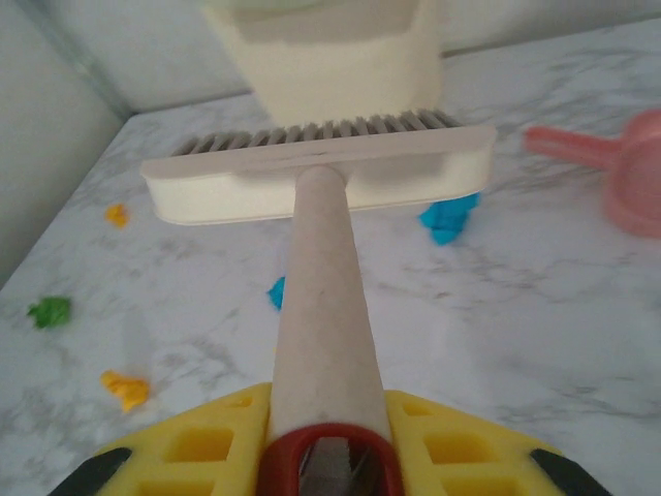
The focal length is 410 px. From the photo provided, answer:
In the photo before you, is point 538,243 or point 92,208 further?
point 92,208

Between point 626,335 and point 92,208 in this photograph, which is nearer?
point 626,335

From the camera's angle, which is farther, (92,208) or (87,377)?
(92,208)

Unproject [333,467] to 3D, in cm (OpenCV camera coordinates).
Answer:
(0.0, 3.6, 6.8)

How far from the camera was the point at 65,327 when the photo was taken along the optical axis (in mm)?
535

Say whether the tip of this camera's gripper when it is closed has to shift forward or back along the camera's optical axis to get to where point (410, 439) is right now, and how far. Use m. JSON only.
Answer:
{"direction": "back", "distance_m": 0.025}

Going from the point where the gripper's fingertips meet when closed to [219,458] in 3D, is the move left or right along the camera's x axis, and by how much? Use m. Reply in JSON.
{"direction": "left", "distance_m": 0.021}

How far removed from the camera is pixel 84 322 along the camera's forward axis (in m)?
0.53

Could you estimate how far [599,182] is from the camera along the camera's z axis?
1.262 ft

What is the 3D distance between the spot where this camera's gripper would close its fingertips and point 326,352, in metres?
0.02

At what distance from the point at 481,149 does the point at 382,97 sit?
0.978 ft

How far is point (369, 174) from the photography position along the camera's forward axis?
164 mm

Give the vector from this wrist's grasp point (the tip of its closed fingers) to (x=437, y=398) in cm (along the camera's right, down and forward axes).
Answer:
(8.5, 8.1, 23.1)

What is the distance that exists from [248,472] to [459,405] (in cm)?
29.3

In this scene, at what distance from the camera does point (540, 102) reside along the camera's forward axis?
47.0 centimetres

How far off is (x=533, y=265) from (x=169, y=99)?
77.0 cm

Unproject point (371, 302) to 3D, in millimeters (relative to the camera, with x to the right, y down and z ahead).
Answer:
(40, 49, 396)

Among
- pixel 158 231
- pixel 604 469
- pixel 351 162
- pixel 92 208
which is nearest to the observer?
pixel 351 162

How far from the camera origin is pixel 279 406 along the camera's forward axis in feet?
0.24

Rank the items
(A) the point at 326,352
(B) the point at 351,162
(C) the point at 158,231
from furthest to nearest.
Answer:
(C) the point at 158,231
(B) the point at 351,162
(A) the point at 326,352

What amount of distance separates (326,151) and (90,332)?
1.583 ft

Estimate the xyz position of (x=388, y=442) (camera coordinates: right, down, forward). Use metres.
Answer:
(0.010, 0.032, 0.068)

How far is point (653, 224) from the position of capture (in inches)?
12.80

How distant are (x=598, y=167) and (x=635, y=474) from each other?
261mm

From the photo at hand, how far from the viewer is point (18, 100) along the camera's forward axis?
0.71 meters

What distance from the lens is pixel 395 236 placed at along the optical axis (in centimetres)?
43.2

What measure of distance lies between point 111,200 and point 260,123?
0.29m
